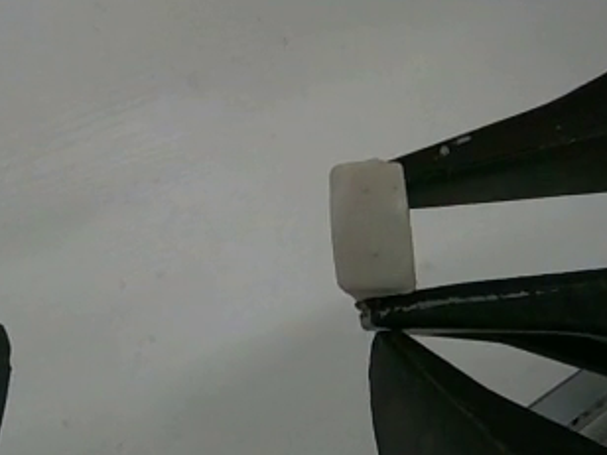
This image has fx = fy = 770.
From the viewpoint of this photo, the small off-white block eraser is 120 millimeters away.
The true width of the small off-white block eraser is 12 millimeters.
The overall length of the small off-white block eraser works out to 21 millimeters.
